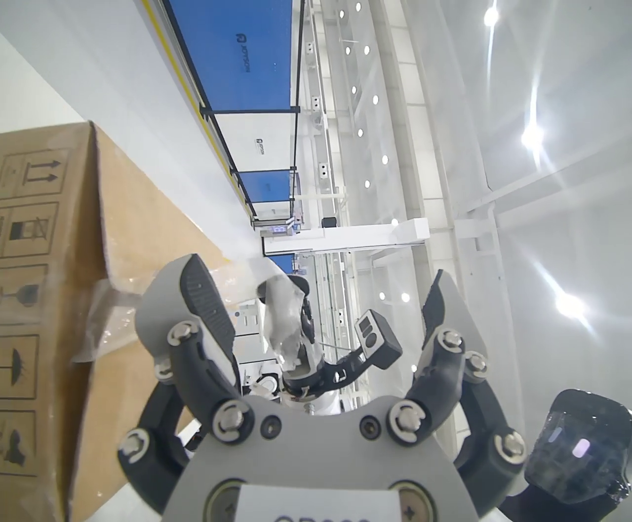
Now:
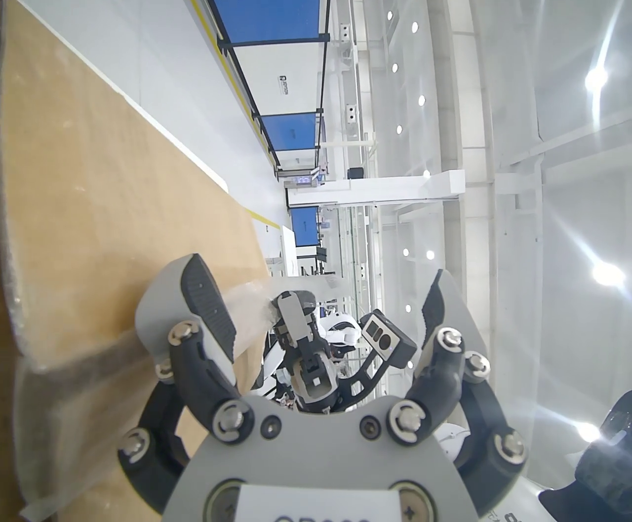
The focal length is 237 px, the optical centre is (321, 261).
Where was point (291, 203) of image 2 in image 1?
[267, 251]
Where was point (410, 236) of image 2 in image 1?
[385, 279]
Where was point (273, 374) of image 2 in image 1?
hidden
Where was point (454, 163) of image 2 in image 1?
[417, 212]
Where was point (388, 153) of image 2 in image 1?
[358, 205]
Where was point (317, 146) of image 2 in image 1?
[291, 198]
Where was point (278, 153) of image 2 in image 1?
[255, 205]
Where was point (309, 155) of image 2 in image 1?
[285, 207]
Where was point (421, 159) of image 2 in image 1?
[389, 209]
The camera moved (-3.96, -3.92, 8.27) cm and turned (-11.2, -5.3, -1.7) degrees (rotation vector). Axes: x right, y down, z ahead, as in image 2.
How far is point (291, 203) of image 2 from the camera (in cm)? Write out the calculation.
Same point in image 1: (267, 251)
Lens distortion: small
Corrected for the turn = (267, 251) rotated by (11.2, 5.3, 1.7) degrees = (290, 203)
Shift in x = 290 - 291 = -1 px, too small to triangulate
Depth by eye: about 731.2 cm
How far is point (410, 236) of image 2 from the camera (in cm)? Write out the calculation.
Same point in image 1: (385, 279)
Lens distortion: small
Corrected for the turn = (385, 279) rotated by (11.2, 5.3, 1.7) degrees = (410, 235)
Shift in y = 235 - 236 = -1 px, too small to triangulate
Depth by eye: about 896.7 cm
